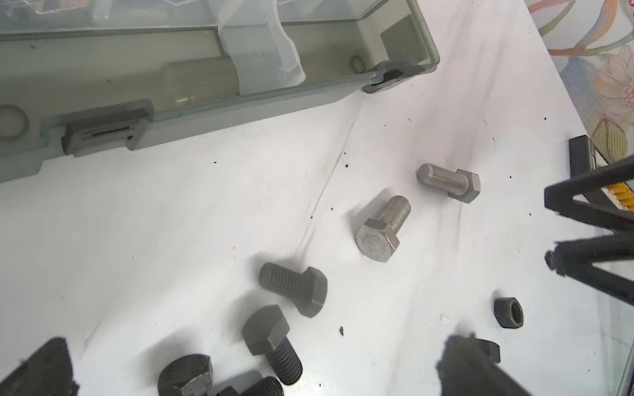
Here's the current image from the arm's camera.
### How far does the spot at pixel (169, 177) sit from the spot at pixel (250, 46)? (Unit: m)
0.081 m.

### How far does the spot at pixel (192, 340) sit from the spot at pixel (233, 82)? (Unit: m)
0.134 m.

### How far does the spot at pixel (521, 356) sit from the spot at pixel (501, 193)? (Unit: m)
0.133 m.

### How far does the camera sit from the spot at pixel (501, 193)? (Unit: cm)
40.1 cm.

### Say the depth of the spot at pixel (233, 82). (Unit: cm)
21.9 cm.

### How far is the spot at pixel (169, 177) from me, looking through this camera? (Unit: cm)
18.6 cm.

